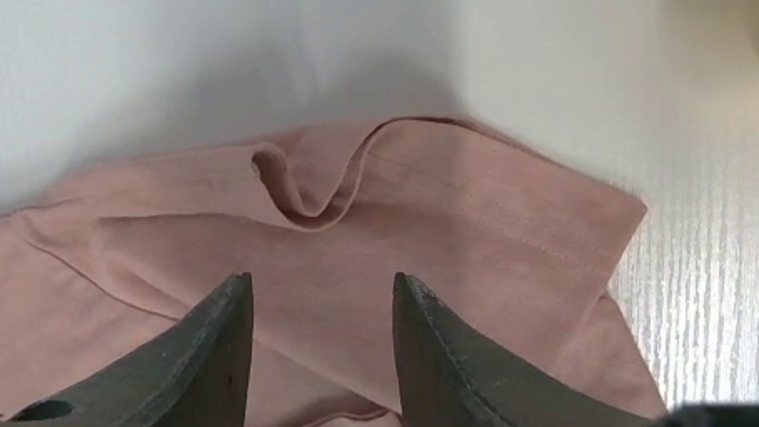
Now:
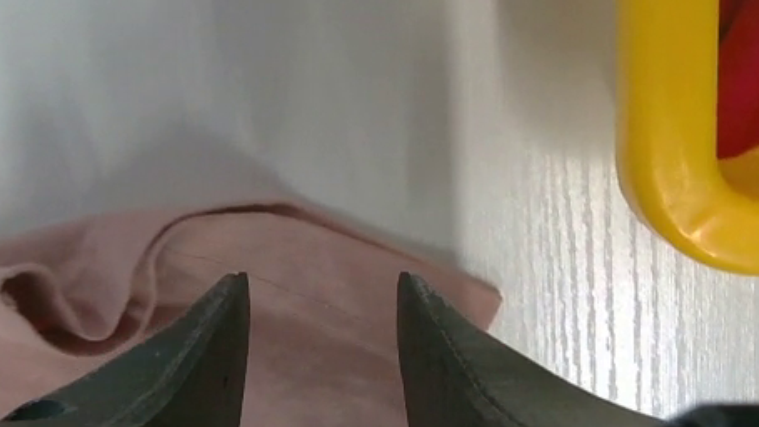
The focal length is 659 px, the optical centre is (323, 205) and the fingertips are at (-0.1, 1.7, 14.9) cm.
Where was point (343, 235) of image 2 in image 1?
[516, 149]
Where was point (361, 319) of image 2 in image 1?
[526, 219]
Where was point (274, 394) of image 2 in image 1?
[447, 277]
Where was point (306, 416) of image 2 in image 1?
[477, 294]
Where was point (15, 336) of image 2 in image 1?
[245, 210]
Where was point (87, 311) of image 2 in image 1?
[305, 196]
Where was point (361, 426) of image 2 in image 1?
[523, 304]
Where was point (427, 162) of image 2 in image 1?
[592, 93]
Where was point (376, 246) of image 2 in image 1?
[542, 159]
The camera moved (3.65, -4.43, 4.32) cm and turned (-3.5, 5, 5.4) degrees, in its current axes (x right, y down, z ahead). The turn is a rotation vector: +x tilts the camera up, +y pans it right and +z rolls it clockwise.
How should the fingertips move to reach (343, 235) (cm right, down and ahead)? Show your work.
In image 1: (516, 149)
Lens distortion: small
Corrected for the turn = (516, 149) rotated by (3.5, -5, -5.4) degrees = (448, 95)
Shift in y = 95 − 235 = -140 px
Pixels from centre = 95 − 205 = -110 px
Depth = (focal length × move down − pixels from centre × move ahead) ÷ shift = (659 × (-4.43) − (-110) × 4.32) ÷ (-140) = (-2919.37 − (-475.2)) ÷ (-140) = -2444.17 ÷ (-140) = 17.5 cm
Right of the camera = (x − centre x) × depth ÷ focal length = (343 − 323) × 17.5 ÷ 659 = 0.5 cm
Down from the camera = (y − centre y) × depth ÷ focal length = (235 − 205) × 17.5 ÷ 659 = 0.8 cm
From the fingertips = (right, down, depth) − fingertips = (0.5, 0.8, 17.5) − (-0.1, 1.7, 14.9) = (0.6, -0.9, 2.6) cm
Between the fingers? no
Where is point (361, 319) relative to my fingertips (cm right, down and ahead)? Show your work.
In image 1: (526, 219)
Lens distortion: small
Corrected for the turn = (526, 219) rotated by (3.5, -5, -5.4) degrees = (463, 163)
Shift in y = 163 − 319 = -156 px
Pixels from centre = 163 − 205 = -42 px
Depth = (focal length × move down − pixels from centre × move ahead) ÷ shift = (659 × (-4.43) − (-42) × 4.32) ÷ (-156) = (-2919.37 − (-181.44)) ÷ (-156) = -2737.93 ÷ (-156) = 17.6 cm
Right of the camera = (x − centre x) × depth ÷ focal length = (361 − 323) × 17.6 ÷ 659 = 1.0 cm
Down from the camera = (y − centre y) × depth ÷ focal length = (319 − 205) × 17.6 ÷ 659 = 3.0 cm
From the fingertips = (right, down, depth) − fingertips = (1.0, 3.0, 17.6) − (-0.1, 1.7, 14.9) = (1.1, 1.3, 2.7) cm
Between the fingers? no
